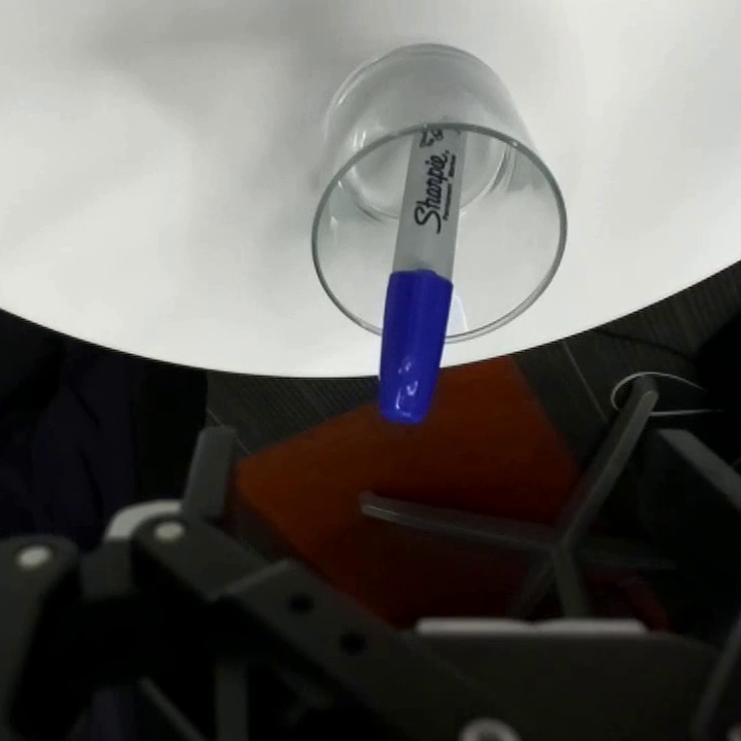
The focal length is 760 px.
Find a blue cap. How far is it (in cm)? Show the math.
Location: (420, 291)
Edge pixels: (400, 422), (423, 270)
Span in pixels = √((423 - 400)² + (422 - 270)²) = 154 px
Real span ≈ 5.3 cm
Distance from the camera = focal length · real span / span in pixels = 760 · 5.3 / 154 = 26.2 cm
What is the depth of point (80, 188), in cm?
34.1
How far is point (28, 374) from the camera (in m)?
0.774
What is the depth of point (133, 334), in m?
0.390
